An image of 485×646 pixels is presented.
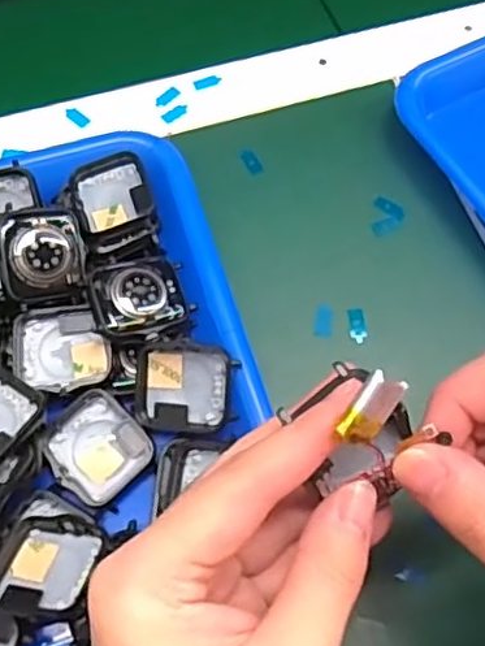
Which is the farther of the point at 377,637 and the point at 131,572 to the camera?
the point at 377,637

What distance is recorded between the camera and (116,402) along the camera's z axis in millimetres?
336

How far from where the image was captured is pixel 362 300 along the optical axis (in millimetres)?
371

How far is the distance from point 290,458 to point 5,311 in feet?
0.587

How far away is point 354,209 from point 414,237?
35 millimetres

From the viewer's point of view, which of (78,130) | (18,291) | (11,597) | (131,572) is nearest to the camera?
(131,572)

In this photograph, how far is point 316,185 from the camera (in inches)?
15.51

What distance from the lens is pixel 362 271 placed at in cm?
37.7

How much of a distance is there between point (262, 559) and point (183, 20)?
0.458 meters

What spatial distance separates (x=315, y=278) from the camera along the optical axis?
37.8 cm

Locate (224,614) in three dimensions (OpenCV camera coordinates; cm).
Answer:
(-0.5, 7.8, 21.1)

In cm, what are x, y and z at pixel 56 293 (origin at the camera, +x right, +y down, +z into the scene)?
(-8.4, -1.4, 33.9)

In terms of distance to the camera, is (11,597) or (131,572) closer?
(131,572)

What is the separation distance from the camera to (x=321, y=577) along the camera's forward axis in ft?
0.711

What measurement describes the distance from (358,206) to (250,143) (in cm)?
7.0

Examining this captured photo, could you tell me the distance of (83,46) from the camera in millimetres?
621

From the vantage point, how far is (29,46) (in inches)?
24.44

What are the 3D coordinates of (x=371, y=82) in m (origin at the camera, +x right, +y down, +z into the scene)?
(0.075, -0.141, 0.418)

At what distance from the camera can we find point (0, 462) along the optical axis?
0.309 metres

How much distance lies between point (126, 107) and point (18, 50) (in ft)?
0.874

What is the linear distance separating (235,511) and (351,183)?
23.5cm

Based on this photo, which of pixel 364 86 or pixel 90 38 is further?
pixel 90 38

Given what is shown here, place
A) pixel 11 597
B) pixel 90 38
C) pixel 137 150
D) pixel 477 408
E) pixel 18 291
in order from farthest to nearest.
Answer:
pixel 90 38, pixel 137 150, pixel 18 291, pixel 11 597, pixel 477 408
